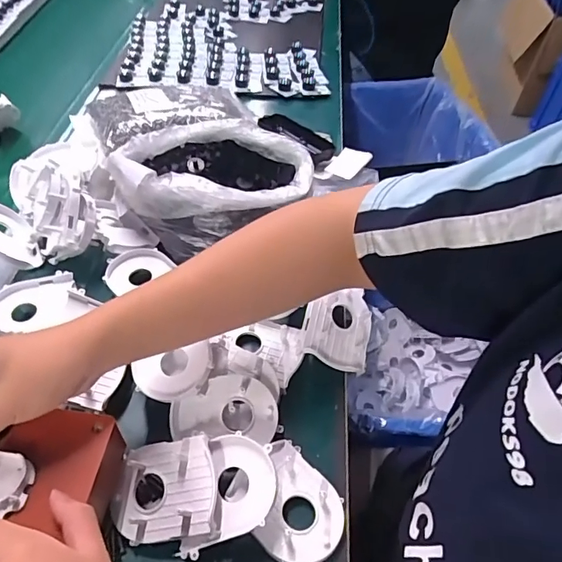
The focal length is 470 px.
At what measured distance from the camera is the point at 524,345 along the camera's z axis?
262 millimetres

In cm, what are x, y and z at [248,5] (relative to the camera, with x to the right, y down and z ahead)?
(-6.8, -54.9, 94.4)

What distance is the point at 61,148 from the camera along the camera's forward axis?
561 millimetres

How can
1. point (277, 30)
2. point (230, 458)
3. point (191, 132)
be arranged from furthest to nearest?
point (277, 30) > point (191, 132) > point (230, 458)

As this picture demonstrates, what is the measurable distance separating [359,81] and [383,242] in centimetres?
91.8

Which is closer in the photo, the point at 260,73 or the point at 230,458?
the point at 230,458

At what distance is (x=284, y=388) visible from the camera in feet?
1.33

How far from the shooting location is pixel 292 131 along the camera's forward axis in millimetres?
637

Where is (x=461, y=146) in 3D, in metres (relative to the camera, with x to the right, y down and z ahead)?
(0.367, -0.276, 0.999)

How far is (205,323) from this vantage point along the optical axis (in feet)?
1.07

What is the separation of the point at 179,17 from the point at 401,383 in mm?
807

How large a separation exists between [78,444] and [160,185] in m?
0.26

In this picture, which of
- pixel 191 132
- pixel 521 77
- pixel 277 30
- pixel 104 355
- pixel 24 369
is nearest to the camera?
pixel 24 369

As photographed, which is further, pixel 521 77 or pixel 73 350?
pixel 521 77

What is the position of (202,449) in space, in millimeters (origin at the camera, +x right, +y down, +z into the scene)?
(-57, 122, 335)

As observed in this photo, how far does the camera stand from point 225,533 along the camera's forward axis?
1.019 ft

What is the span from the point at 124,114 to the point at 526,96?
5.386ft

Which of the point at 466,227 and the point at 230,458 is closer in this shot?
the point at 466,227

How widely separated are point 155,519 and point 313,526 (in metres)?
0.11

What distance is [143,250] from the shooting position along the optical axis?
1.558ft

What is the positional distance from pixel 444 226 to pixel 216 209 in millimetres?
247

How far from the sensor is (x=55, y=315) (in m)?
0.43

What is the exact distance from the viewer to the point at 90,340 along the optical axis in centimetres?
28.2
